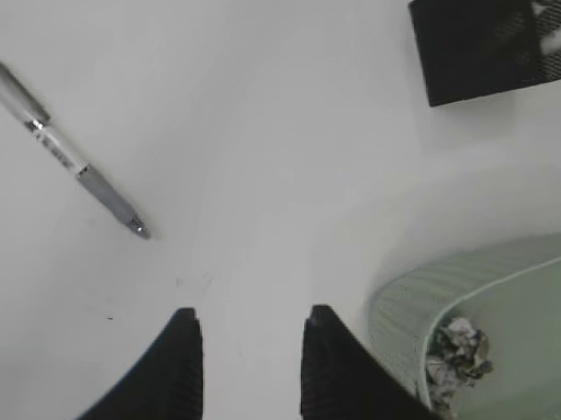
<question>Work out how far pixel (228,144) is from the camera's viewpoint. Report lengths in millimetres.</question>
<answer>About 340mm.</answer>
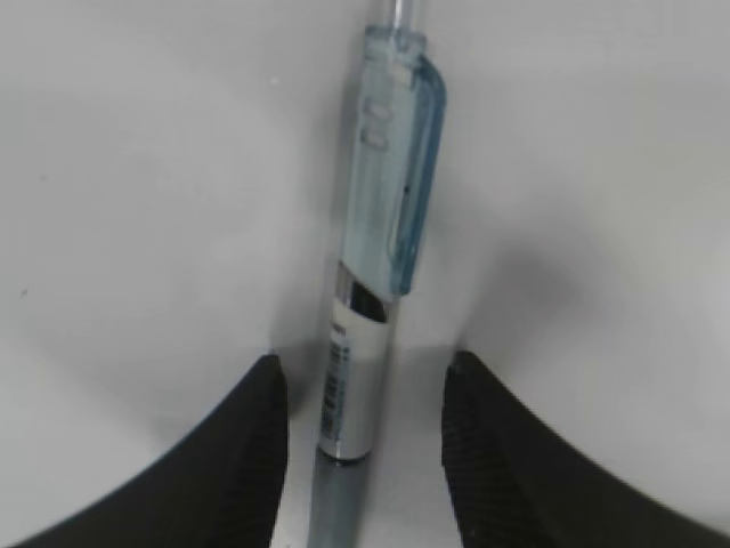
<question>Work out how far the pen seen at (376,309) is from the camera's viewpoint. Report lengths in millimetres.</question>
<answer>About 108mm.</answer>
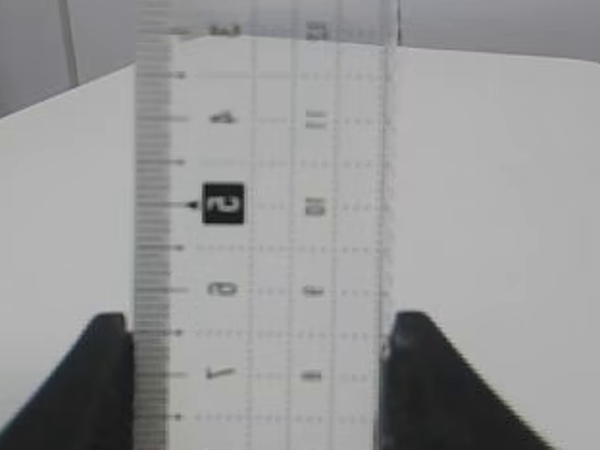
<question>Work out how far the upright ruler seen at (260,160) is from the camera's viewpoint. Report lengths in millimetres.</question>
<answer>About 112mm.</answer>
